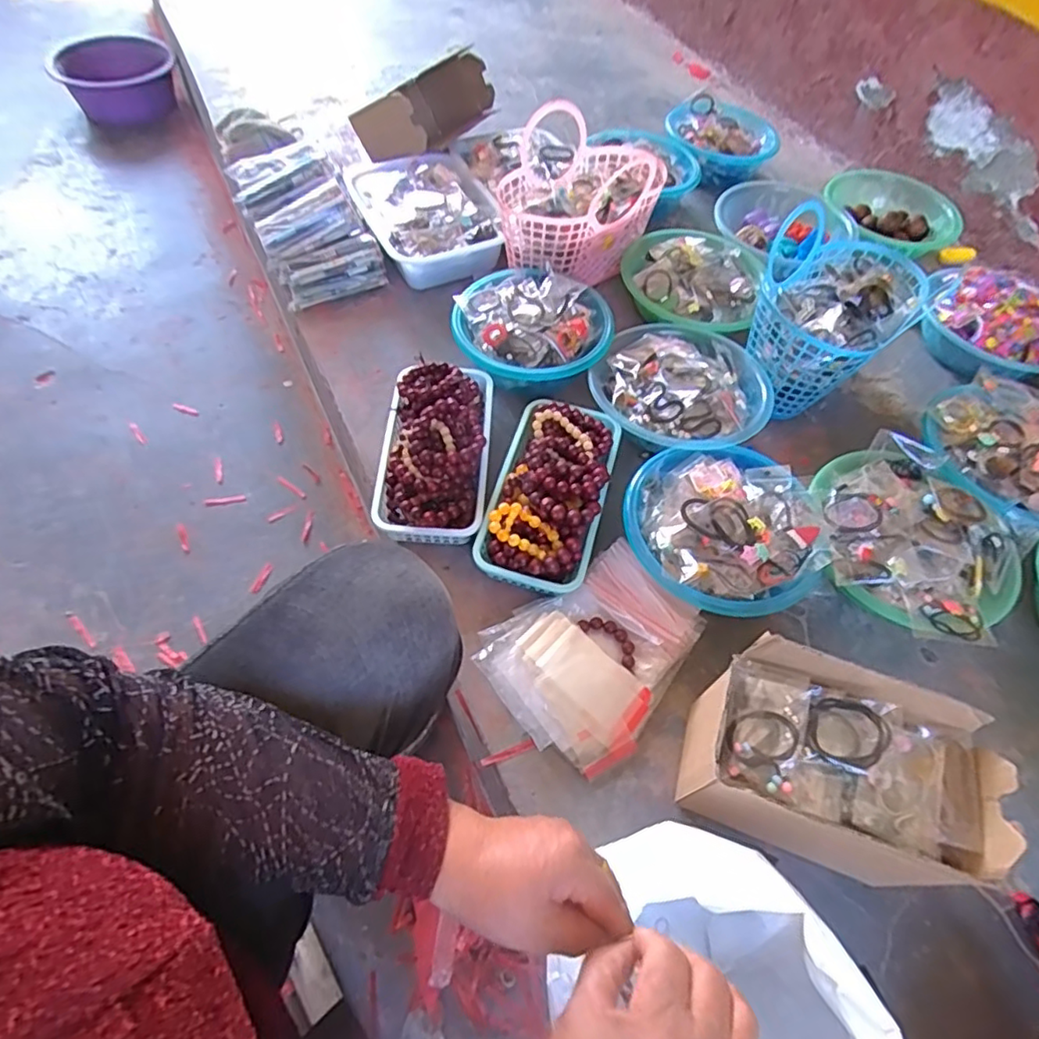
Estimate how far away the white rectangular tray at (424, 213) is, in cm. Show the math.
Endpoints: (370, 230), (494, 203)
Real size ≈ 20.9 cm
Size in the image = √((494 − 370)² + (230 − 203)²) = 127 px
Focal length ≈ 610 px
Distance = focal length × real size ÷ size in the image = 610 × 20.9 ÷ 127 = 100.4 cm
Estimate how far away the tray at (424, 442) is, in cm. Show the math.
Endpoints: (451, 365), (422, 544)
Real size ≈ 22.2 cm
Size in the image = √((451 − 422)² + (544 − 365)²) = 181 px
Distance = focal length × real size ÷ size in the image = 610 × 22.2 ÷ 181 = 74.8 cm
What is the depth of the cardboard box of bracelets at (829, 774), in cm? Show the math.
Endpoints: (688, 719), (1026, 840)
Real size ≈ 31.9 cm
Size in the image = √((1026 − 688)² + (840 − 719)²) = 359 px
Distance = focal length × real size ÷ size in the image = 610 × 31.9 ÷ 359 = 54.2 cm
